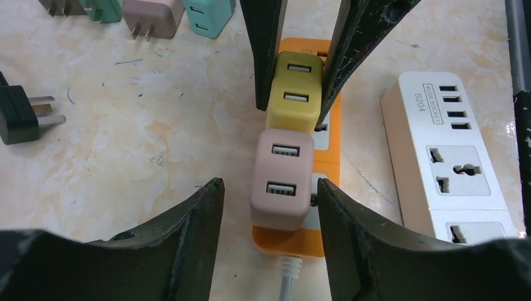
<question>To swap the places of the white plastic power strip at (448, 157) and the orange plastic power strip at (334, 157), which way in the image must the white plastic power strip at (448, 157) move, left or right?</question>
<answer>Left.</answer>
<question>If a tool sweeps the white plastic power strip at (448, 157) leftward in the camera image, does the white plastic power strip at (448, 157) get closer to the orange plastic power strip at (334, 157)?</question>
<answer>Yes.</answer>
